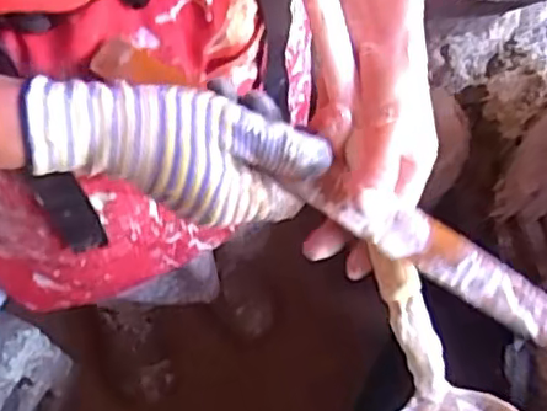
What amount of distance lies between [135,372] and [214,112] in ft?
3.172

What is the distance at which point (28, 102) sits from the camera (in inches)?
14.87

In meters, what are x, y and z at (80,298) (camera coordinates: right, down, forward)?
(-0.205, 0.098, 0.818)

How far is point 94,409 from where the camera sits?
1278mm

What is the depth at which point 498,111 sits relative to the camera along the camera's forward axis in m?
1.174

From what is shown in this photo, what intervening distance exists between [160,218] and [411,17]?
0.343 meters

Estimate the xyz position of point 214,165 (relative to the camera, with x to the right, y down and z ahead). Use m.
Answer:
(-0.030, -0.021, 0.393)

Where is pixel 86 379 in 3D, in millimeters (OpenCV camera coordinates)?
(-309, 287, 1277)

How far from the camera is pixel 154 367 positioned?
4.228 feet

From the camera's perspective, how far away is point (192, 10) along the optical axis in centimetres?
45.9

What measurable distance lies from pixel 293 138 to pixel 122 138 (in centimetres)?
8.8

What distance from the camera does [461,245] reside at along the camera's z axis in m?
0.419

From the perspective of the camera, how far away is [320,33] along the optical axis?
0.426 m

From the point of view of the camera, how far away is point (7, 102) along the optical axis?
38.0 centimetres

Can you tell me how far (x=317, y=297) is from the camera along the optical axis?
134.5 centimetres
